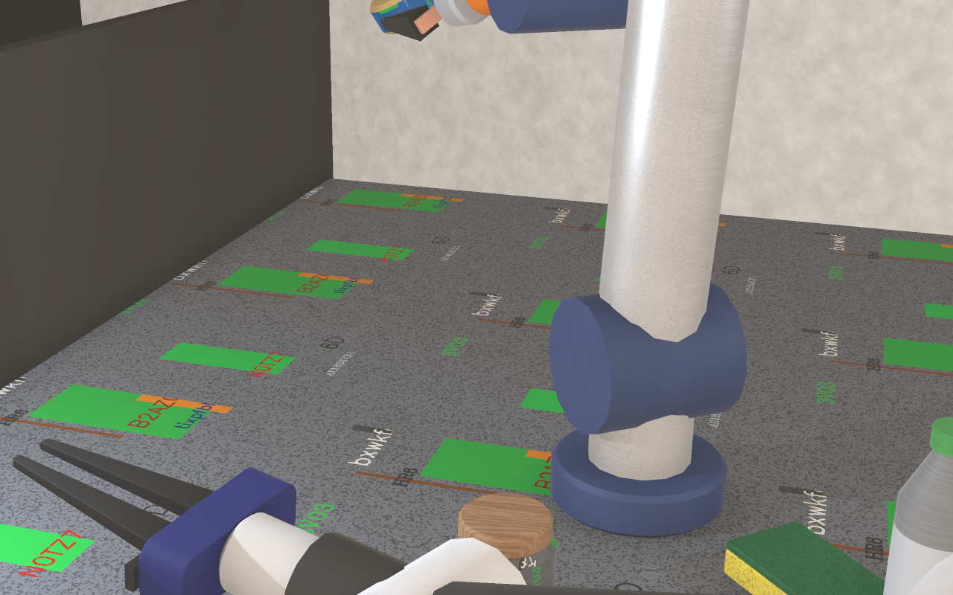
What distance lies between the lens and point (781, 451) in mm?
1105

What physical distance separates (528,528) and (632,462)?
0.216 m

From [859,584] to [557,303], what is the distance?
2.054 ft

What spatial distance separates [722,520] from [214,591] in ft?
1.511

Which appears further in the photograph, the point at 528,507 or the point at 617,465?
the point at 617,465

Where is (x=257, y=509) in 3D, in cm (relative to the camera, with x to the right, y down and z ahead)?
(-11.5, 11.2, 68.0)

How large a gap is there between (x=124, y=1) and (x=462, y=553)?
15.304 feet

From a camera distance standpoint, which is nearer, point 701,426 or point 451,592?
point 451,592

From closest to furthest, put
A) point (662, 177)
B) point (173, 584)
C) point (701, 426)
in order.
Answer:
1. point (173, 584)
2. point (662, 177)
3. point (701, 426)

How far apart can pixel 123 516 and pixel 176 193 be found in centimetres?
84.4

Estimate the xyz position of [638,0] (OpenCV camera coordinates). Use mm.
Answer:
(107, -197, 856)

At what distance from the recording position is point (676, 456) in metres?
0.982

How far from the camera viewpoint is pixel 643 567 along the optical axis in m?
0.929

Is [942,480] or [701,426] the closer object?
[942,480]

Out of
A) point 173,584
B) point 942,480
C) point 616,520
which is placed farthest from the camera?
point 616,520

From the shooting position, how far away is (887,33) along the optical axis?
3145mm

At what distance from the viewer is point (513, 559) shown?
77.4 cm

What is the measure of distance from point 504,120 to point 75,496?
3.322 metres

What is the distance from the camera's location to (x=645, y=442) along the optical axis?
96.8cm

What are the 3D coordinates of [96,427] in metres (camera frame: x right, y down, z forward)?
(-0.331, 0.113, 1.129)

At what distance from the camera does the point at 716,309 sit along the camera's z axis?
96.3cm

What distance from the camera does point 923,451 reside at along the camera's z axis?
1109mm

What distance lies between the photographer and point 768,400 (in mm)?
1204
